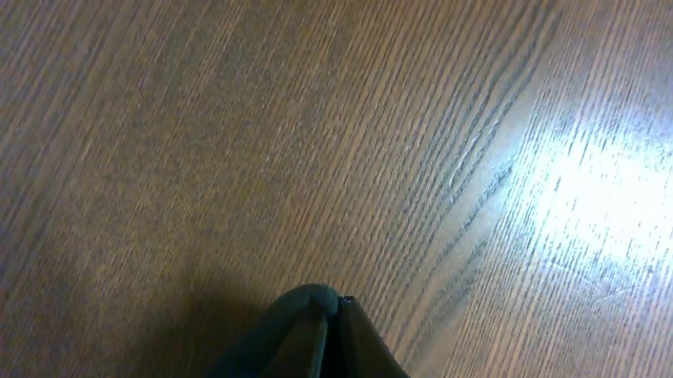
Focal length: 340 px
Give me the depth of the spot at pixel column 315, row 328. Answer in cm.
7.1

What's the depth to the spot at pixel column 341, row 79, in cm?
14.8

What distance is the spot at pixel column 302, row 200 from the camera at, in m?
0.142

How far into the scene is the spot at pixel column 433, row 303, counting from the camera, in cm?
14.0

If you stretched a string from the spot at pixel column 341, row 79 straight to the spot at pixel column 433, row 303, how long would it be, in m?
0.103

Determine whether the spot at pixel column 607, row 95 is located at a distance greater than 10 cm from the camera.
yes

